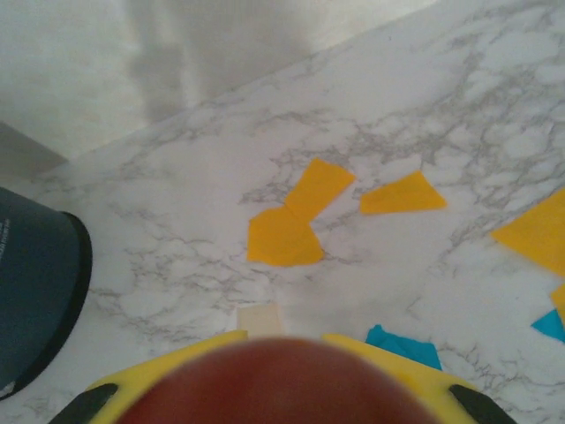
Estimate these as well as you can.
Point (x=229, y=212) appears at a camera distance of 36 cm.
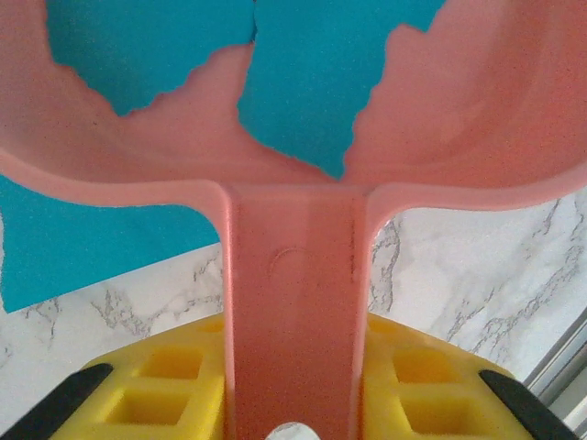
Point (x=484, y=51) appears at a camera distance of 11 cm.
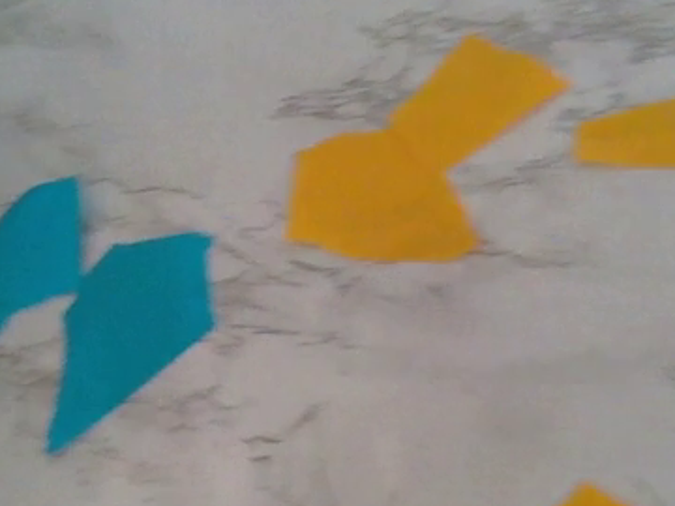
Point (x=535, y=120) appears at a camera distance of 29 cm.
